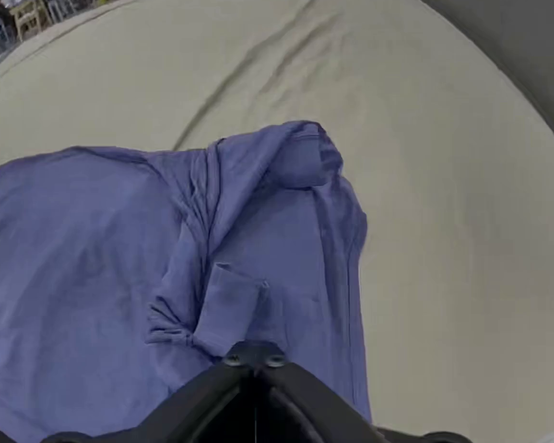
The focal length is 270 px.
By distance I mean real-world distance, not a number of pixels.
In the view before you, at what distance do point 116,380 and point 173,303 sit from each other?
0.09 metres

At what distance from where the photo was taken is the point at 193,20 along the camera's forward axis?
0.54m

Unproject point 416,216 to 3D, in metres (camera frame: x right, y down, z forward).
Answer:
(0.145, -0.005, 0.262)

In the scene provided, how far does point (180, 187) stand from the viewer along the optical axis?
0.865 ft

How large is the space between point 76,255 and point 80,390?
0.14 meters

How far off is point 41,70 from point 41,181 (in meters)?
0.57

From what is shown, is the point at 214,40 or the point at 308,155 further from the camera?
the point at 214,40

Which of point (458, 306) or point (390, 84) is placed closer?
point (458, 306)

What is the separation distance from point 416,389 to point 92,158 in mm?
444

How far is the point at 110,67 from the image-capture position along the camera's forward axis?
1.455 ft

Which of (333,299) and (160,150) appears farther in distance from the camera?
(160,150)

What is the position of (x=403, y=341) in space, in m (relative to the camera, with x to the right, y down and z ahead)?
(0.110, 0.102, 0.204)

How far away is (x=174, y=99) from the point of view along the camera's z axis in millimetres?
363

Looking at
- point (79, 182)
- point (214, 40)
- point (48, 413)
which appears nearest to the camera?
point (48, 413)

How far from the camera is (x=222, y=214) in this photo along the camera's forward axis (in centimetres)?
24.4

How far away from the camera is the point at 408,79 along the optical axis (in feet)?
1.28

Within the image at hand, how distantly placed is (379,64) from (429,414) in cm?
49.9

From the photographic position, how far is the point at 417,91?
0.37m

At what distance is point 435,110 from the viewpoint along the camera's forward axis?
0.35 m

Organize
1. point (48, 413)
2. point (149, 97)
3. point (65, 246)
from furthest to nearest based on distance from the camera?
point (149, 97), point (65, 246), point (48, 413)

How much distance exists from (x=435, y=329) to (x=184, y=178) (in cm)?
28.3

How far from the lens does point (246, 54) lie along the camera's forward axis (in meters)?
0.42

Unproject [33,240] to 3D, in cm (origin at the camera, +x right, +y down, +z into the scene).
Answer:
(-29.4, 2.3, 24.2)
